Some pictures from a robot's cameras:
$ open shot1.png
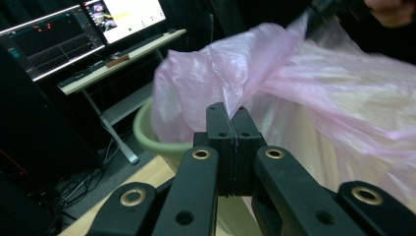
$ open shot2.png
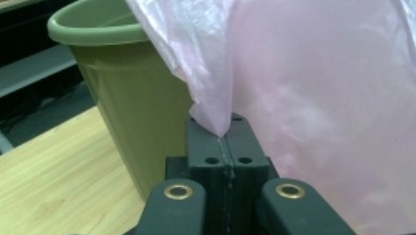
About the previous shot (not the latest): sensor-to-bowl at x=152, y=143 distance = 0.7 ft
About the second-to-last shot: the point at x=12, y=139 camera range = 4.9 ft
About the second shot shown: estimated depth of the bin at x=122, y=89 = 0.8 ft
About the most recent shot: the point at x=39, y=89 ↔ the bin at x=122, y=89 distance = 7.2 ft
